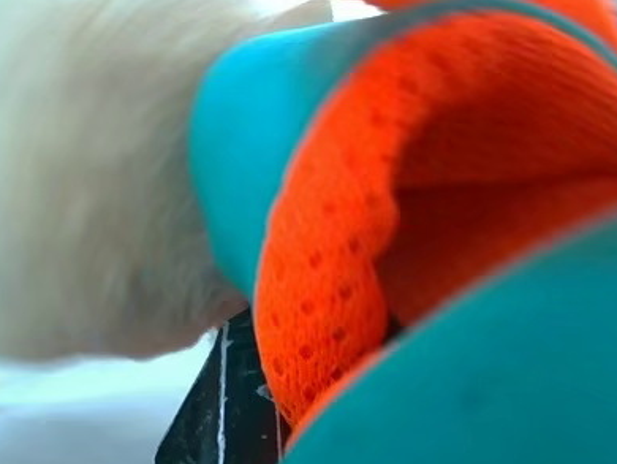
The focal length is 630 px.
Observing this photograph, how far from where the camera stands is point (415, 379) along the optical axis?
59 mm

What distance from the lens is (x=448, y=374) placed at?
5.9cm

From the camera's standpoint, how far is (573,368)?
0.057 m

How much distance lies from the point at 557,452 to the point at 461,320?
14 mm

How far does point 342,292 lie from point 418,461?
1.7cm

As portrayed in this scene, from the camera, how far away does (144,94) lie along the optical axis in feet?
0.262

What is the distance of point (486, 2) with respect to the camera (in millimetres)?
64

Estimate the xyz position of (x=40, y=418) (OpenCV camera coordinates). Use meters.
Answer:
(-0.159, 0.111, 0.352)

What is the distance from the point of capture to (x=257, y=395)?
67mm

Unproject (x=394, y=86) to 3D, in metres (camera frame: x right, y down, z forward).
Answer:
(0.008, -0.015, 0.064)

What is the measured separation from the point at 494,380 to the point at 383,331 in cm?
1.2

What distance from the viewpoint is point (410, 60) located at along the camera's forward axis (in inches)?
2.52

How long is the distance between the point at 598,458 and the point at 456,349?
0.57 inches

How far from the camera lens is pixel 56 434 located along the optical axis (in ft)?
1.118

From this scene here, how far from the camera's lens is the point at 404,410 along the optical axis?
59mm

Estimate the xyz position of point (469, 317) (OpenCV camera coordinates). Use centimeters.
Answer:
(1.5, 0.8, 6.1)
